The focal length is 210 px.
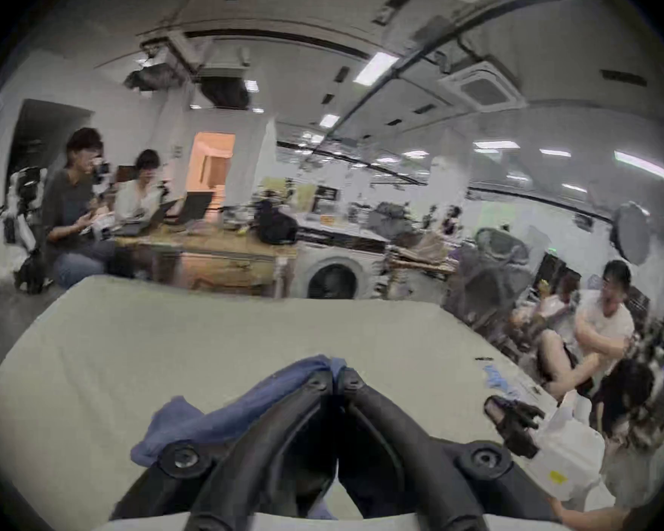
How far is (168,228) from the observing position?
92.8 centimetres

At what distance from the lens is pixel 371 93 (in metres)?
3.756

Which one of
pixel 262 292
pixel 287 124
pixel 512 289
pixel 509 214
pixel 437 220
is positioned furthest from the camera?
pixel 287 124

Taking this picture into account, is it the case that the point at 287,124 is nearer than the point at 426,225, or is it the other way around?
the point at 426,225

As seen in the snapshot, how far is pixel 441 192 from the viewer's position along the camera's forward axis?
575.9 centimetres

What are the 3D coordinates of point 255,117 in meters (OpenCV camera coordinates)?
(-2.038, -4.011, 4.700)

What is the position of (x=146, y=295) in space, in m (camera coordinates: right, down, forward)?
(-0.744, 0.112, 0.648)

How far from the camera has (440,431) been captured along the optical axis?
39.2 cm

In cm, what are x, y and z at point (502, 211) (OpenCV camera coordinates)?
(400.1, -131.1, 393.8)

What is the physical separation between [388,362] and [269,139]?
675.7 cm

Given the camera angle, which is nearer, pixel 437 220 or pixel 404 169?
pixel 437 220

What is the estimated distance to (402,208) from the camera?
2.430 m

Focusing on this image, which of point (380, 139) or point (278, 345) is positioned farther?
point (380, 139)

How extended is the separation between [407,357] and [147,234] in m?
1.257

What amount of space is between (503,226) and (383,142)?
6238 mm

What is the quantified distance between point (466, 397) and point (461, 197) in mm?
7064

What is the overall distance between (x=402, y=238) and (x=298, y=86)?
22.609 ft

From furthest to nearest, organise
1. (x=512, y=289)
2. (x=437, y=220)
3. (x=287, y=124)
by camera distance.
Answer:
(x=287, y=124) > (x=437, y=220) > (x=512, y=289)

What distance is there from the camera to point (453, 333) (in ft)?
3.023

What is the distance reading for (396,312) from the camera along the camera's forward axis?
104.1 cm

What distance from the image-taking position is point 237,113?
14.747ft

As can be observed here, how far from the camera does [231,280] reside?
4.177ft

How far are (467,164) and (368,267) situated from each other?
6.677 meters
